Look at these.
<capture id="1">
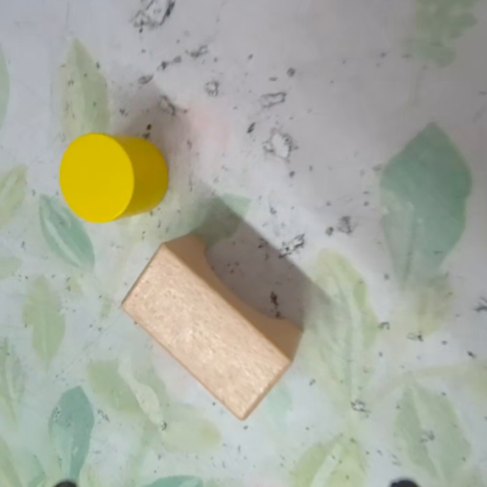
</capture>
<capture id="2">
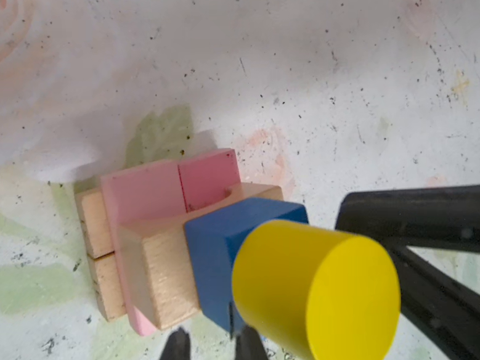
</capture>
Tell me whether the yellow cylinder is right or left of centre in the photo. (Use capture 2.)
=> Right.
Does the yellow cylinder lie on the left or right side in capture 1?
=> Left.
